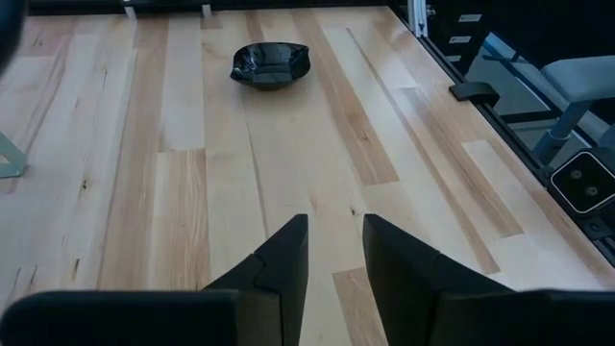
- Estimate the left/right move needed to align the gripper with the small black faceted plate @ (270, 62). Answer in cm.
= left by 5.8
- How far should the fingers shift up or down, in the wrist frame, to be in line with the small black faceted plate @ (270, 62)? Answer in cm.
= up by 5.6
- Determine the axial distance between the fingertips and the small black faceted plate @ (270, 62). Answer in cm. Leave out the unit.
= 29.6
